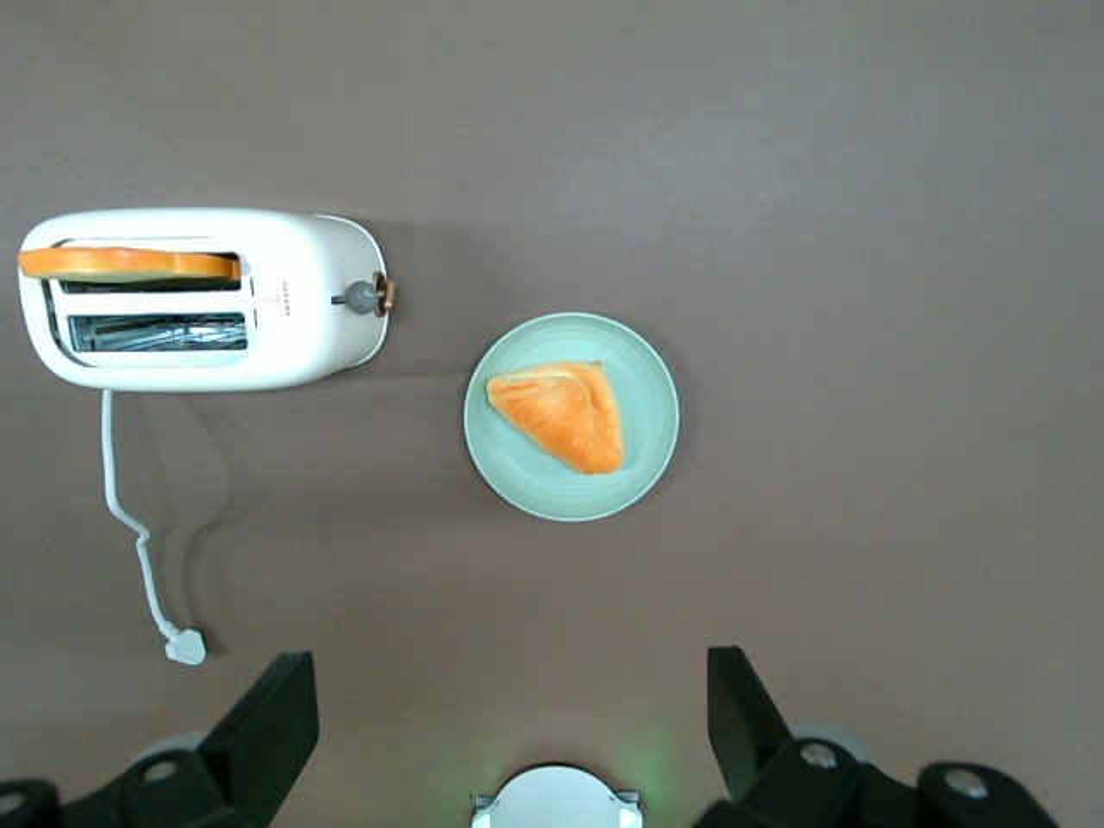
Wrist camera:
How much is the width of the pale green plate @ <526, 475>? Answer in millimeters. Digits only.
200
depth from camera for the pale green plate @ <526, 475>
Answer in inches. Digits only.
25.4
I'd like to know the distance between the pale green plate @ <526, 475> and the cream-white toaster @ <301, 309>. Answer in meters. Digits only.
0.271
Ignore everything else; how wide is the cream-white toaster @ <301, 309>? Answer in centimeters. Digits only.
12.6
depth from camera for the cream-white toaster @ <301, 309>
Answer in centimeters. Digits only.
46.0
